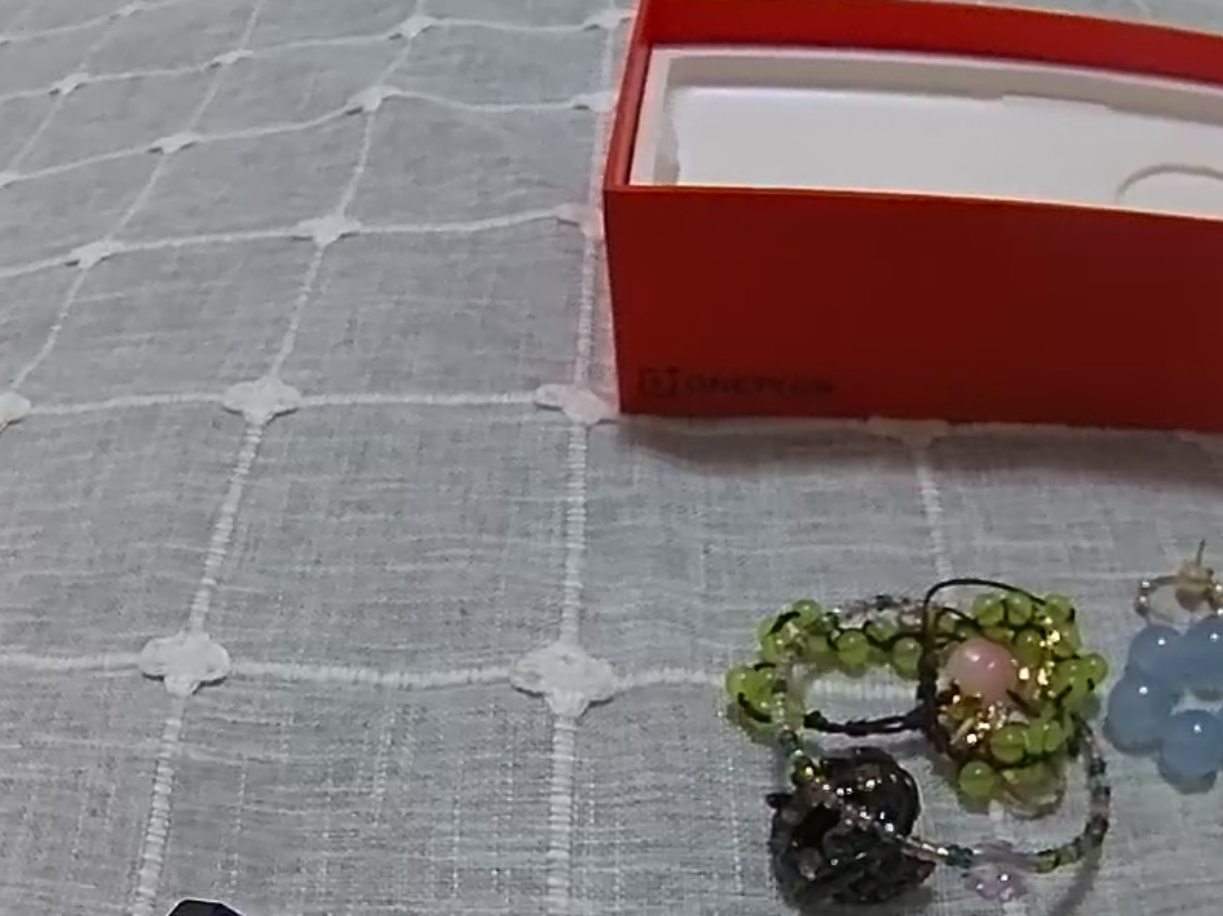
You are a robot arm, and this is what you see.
* **the dark bead ornament near (832, 831) camera distance (centimetres):** 16.5
* **the red box near (815, 275) depth (from camera) (centimetres):** 21.2
* **the dark bead ornament near (832, 831) → the grey cover near (77, 477) length (centimetres):** 18.1
* **the dark bead ornament near (832, 831)_width (centimetres):** 2.3
* **distance camera to the grey cover near (77, 477) (centimetres):** 22.1
